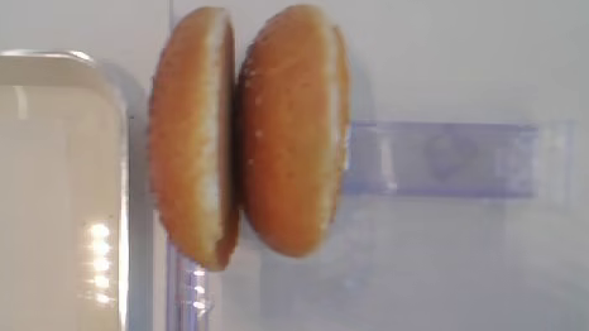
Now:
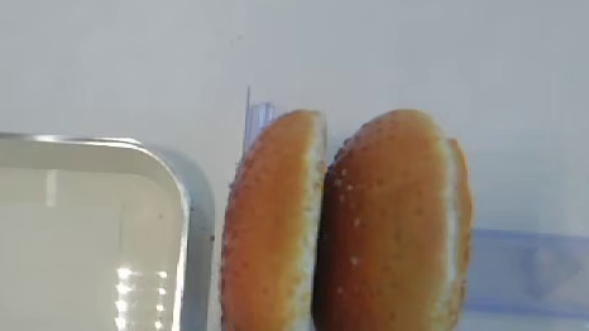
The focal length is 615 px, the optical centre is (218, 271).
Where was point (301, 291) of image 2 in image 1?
[207, 151]
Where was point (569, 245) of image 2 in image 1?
[465, 127]
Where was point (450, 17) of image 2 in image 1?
out of view
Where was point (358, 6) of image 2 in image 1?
out of view
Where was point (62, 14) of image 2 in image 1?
out of view
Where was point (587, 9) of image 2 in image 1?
out of view
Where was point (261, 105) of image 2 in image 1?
hidden
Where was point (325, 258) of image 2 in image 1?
[238, 136]
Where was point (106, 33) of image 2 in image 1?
out of view
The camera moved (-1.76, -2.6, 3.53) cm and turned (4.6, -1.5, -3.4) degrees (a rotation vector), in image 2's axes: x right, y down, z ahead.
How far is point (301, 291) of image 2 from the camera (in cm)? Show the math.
In image 1: (207, 151)
Lens distortion: small
Corrected for the turn = (207, 151) rotated by (-4.6, 1.5, 3.4) degrees = (229, 202)
Shift in y = 202 - 291 = -89 px
Pixels from centre = 202 - 271 = -69 px
Depth = (focal length · move down - pixels from centre · move ahead) / shift = (615 · (-2.6) - (-69) · 3.53) / (-89) = (-1599 - (-243.57)) / (-89) = -1355.43 / (-89) = 15.2 cm
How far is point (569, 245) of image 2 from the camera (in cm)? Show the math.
In image 1: (465, 127)
Lens distortion: small
Corrected for the turn = (465, 127) rotated by (-4.6, 1.5, 3.4) degrees = (487, 192)
Shift in x = 487 - 569 = -82 px
Pixels from centre = 487 - 218 = 269 px
Depth = (focal length · move right - pixels from centre · move ahead) / shift = (615 · (-1.76) - 269 · 3.53) / (-82) = (-1082.4 - 949.57) / (-82) = -2031.97 / (-82) = 24.8 cm
